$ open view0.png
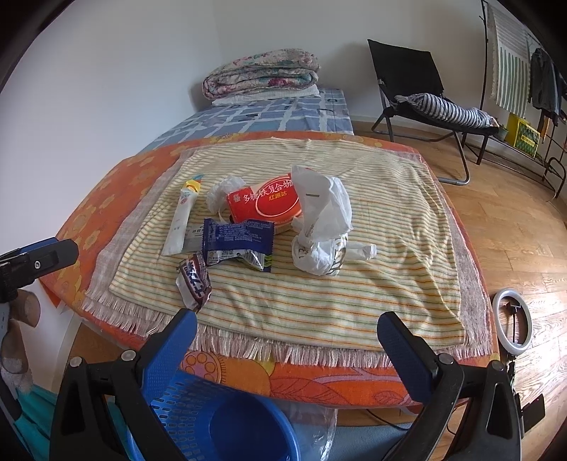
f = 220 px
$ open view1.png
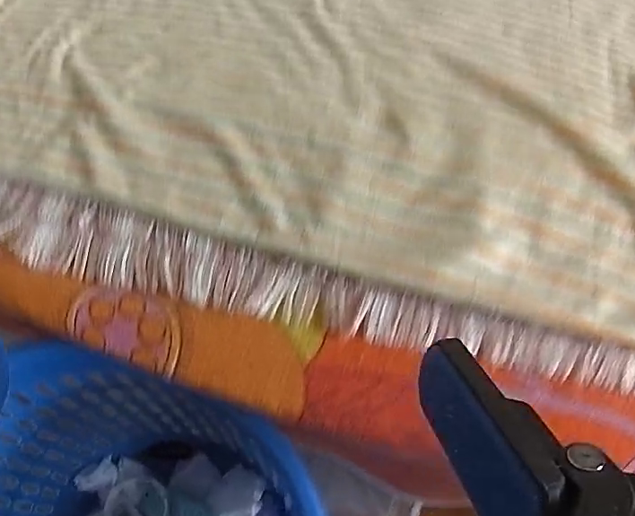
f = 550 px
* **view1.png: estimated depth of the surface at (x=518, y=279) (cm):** 22.8
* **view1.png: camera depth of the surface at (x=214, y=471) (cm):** 45.9
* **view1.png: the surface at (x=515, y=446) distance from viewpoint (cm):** 8.6
